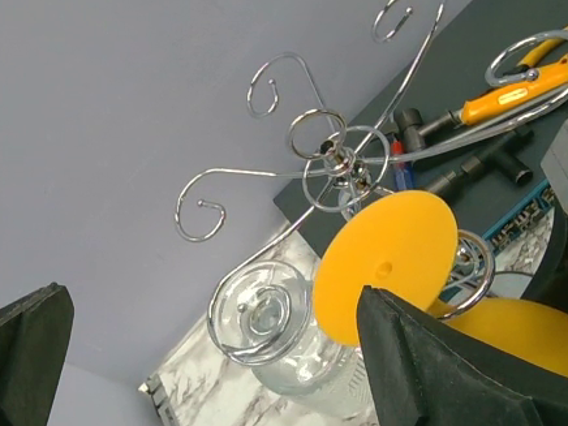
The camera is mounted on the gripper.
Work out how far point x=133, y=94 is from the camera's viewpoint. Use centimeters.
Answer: 61.1 cm
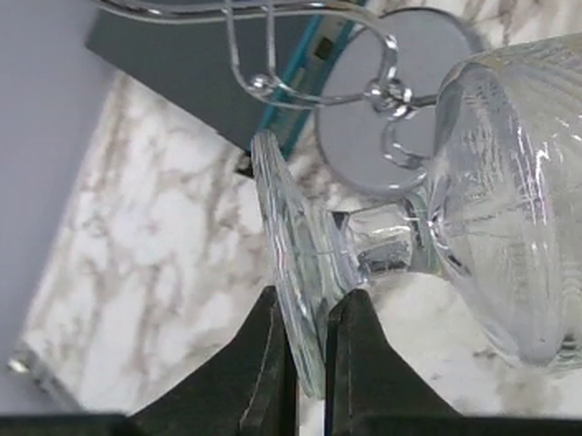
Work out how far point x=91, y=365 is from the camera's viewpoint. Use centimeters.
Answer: 66.0 cm
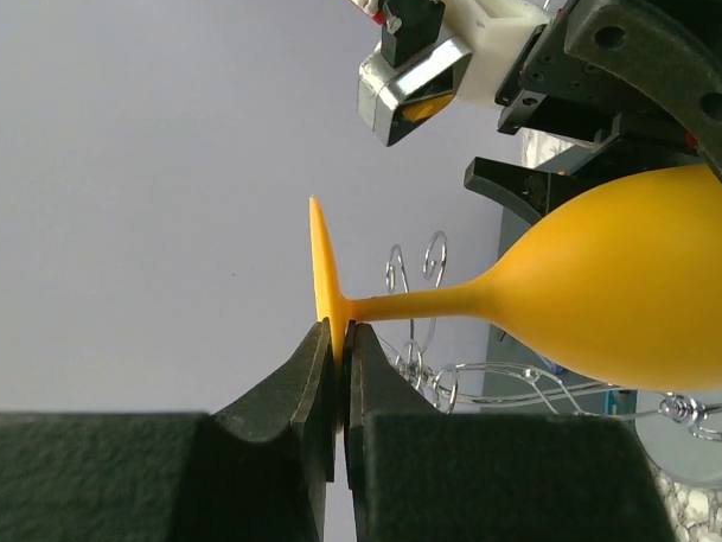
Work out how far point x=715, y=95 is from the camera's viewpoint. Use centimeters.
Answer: 12.0 cm
